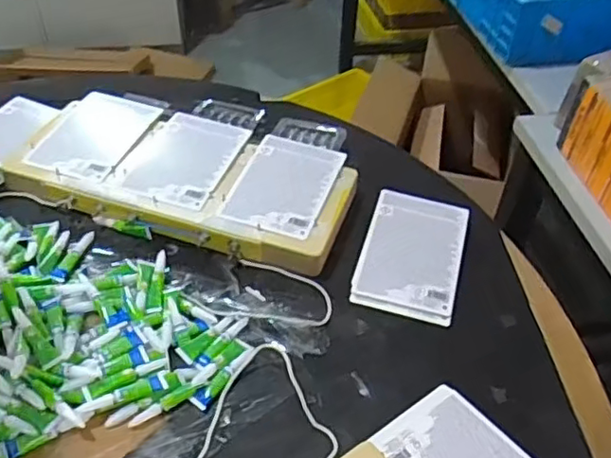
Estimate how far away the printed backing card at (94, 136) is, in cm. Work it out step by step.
Endpoints: (24, 161), (163, 109)
Actual size ≈ 20.1 cm
Apparent size = √((163 - 24)² + (161 - 109)²) = 148 px
Focal length ≈ 620 px
Depth = focal length × actual size / apparent size = 620 × 20.1 / 148 = 84.2 cm
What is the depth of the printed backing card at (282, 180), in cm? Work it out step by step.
Endpoints: (303, 143), (262, 230)
Actual size ≈ 12.2 cm
Apparent size = √((303 - 262)² + (230 - 143)²) = 96 px
Depth = focal length × actual size / apparent size = 620 × 12.2 / 96 = 78.8 cm
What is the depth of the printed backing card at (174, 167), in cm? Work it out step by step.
Endpoints: (115, 183), (251, 131)
Actual size ≈ 19.0 cm
Apparent size = √((251 - 115)² + (183 - 131)²) = 146 px
Depth = focal length × actual size / apparent size = 620 × 19.0 / 146 = 80.7 cm
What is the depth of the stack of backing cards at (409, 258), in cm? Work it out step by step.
Endpoints: (426, 198), (396, 314)
Actual size ≈ 14.6 cm
Apparent size = √((426 - 396)² + (314 - 198)²) = 120 px
Depth = focal length × actual size / apparent size = 620 × 14.6 / 120 = 75.4 cm
